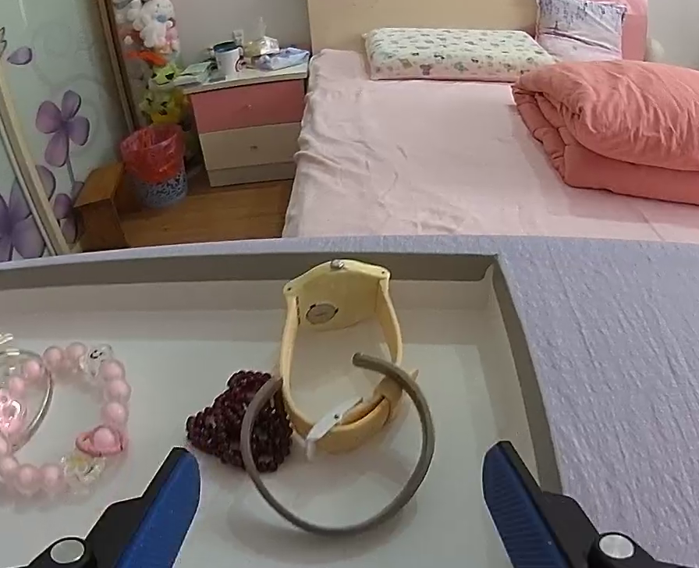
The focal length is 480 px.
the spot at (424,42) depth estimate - 1.56 metres.
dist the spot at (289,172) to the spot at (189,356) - 1.73 metres.
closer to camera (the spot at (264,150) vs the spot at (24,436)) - The spot at (24,436).
